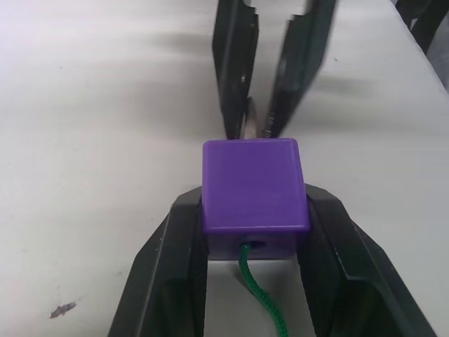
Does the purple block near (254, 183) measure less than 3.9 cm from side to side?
yes
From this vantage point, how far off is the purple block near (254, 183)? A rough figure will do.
0.08 m
